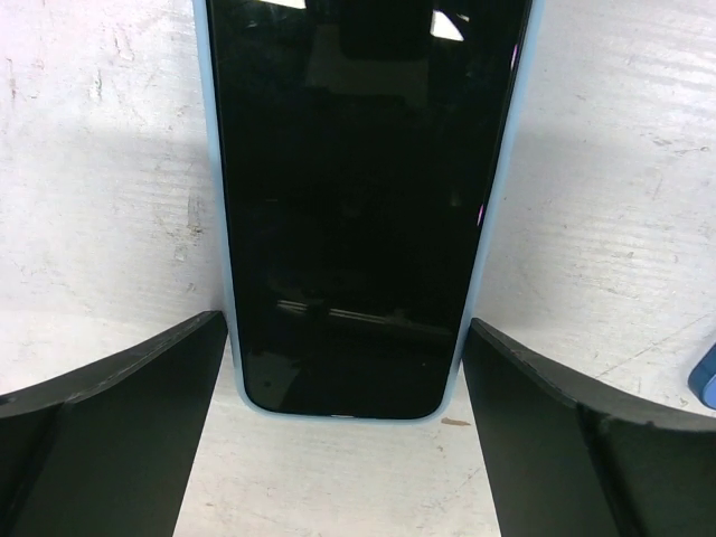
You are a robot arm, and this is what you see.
Give the depth of the light blue phone case located at <506, 145> relative to the camera. Answer in a sentence. -> Its depth is about 11.2 cm.
point <283, 493> or point <324, 361> nearer to camera
Answer in a sentence. -> Point <324, 361> is closer to the camera.
Tell me the distance between the camera and point <300, 243>. Answer in a sentence. -> Point <300, 243> sits about 12.4 cm away.
